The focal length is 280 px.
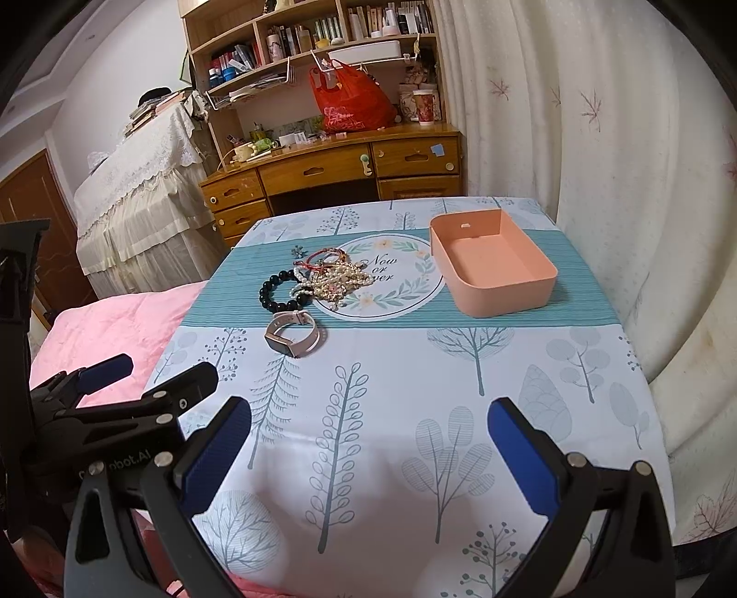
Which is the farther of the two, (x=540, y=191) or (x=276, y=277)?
(x=540, y=191)

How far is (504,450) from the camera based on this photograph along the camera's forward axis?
3.64 inches

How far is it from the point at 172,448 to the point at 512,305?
1.073 ft

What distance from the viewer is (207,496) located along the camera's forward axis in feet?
0.212

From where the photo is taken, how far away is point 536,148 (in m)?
0.452

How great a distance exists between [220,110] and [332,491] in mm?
1663

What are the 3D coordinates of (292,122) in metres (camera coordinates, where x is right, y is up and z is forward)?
(-0.444, 1.116, 1.290)

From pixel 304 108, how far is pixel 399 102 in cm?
53.3

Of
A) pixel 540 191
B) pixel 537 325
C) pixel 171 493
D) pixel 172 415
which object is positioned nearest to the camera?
pixel 171 493

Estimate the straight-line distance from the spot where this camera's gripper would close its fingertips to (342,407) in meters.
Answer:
0.144

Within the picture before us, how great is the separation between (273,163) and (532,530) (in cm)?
129.4

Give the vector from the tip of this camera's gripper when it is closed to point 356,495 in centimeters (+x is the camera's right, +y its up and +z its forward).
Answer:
(-1.2, -11.0, 6.9)

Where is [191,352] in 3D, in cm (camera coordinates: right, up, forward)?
(-26.1, -5.3, 35.1)

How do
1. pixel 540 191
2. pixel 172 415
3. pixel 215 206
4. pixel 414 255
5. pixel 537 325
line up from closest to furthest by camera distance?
pixel 172 415
pixel 537 325
pixel 414 255
pixel 540 191
pixel 215 206

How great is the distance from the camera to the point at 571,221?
36.9cm

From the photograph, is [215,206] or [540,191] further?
[215,206]

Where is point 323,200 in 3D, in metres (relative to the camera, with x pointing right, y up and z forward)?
(-0.203, 0.505, 1.144)

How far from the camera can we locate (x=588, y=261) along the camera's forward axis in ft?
1.108

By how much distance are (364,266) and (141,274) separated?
5.544ft

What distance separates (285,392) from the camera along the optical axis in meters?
0.283

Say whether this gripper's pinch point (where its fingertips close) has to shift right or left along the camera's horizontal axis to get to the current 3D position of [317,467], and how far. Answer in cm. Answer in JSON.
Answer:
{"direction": "left", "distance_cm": 4.8}

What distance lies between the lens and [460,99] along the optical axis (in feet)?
2.522

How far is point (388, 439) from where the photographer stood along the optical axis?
0.756 feet

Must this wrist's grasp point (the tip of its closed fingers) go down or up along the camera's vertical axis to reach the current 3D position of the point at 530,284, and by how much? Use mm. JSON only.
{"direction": "up", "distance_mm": 72}

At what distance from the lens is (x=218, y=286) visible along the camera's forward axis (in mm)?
463

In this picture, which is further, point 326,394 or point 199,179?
point 199,179

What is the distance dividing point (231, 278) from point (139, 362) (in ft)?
1.291
